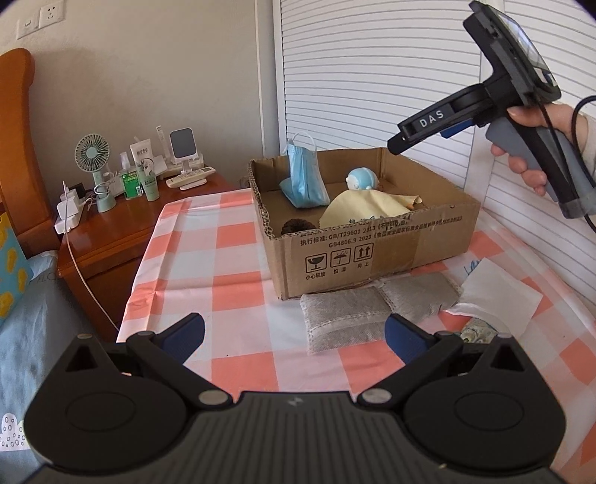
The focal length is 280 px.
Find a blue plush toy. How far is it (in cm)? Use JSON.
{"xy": [361, 178], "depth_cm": 40.3}
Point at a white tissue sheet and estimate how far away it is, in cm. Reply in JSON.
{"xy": [493, 296], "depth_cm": 23.6}
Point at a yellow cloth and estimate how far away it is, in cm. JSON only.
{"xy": [352, 205], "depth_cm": 36.2}
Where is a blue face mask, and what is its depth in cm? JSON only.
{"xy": [305, 188], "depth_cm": 37.6}
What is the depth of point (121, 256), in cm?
50.3
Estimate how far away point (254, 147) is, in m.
1.026
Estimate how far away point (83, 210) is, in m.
0.621
